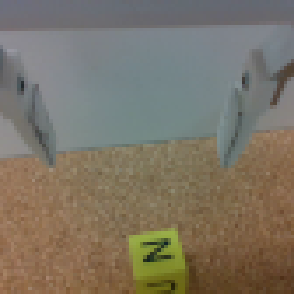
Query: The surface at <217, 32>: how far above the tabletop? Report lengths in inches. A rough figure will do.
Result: Around 4 inches.
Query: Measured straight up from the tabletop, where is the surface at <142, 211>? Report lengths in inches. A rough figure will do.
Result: Around 0 inches.
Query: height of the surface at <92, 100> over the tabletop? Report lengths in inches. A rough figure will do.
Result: Around 2 inches.
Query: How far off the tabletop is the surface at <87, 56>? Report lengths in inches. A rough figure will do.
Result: Around 4 inches.
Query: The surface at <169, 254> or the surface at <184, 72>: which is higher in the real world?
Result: The surface at <184, 72>.
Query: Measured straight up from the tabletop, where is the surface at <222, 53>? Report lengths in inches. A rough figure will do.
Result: Around 4 inches.
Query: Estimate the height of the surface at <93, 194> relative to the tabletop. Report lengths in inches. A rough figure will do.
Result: Around 0 inches.
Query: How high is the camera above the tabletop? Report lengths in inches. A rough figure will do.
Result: Around 10 inches.
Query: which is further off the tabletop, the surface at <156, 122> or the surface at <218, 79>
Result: The surface at <218, 79>.
